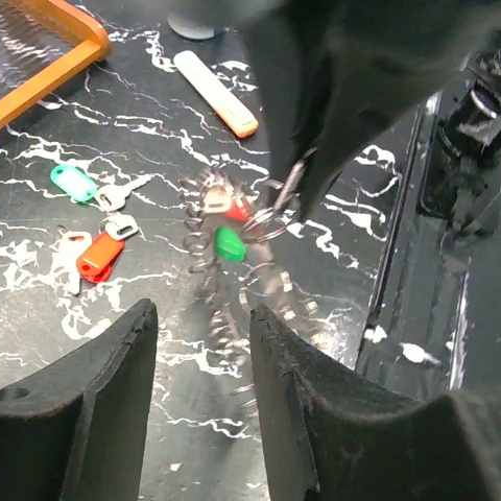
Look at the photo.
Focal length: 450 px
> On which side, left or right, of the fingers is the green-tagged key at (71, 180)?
Left
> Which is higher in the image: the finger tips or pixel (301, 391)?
The finger tips
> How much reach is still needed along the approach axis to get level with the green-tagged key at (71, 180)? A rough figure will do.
Around 22 centimeters
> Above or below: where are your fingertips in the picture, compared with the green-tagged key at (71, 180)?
Below
